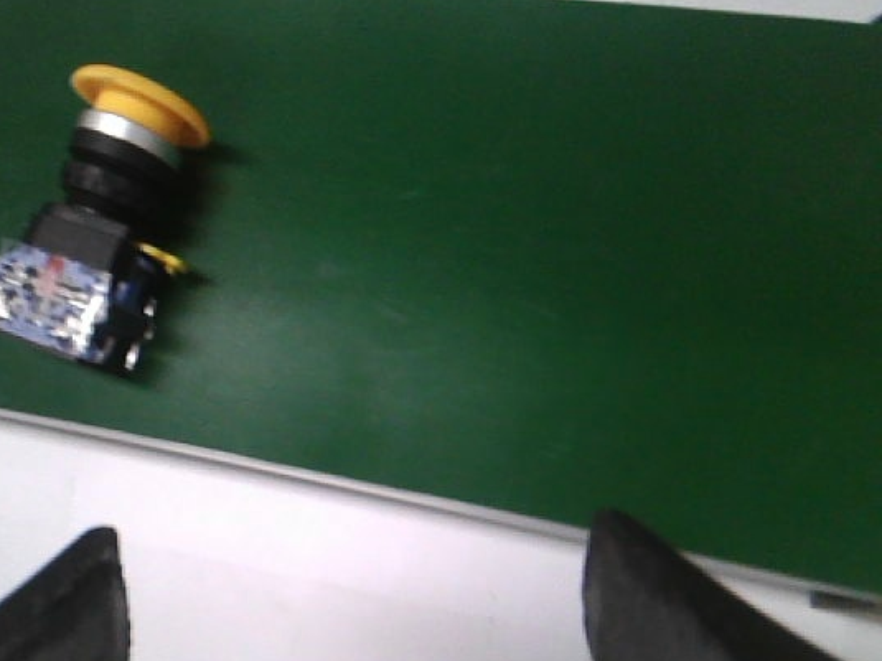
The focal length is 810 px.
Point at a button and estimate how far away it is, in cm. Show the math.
Location: (91, 264)
Edges: (47, 348), (168, 89)
Size in pixels = sqrt((168 - 47)^2 + (348 - 89)^2) = 286 px
Physical size ≈ 7.6 cm
Depth = focal length * physical size / size in pixels = 810 * 7.6 / 286 = 21.5 cm
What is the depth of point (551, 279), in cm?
22.4
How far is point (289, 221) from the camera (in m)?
0.239
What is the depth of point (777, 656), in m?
0.077
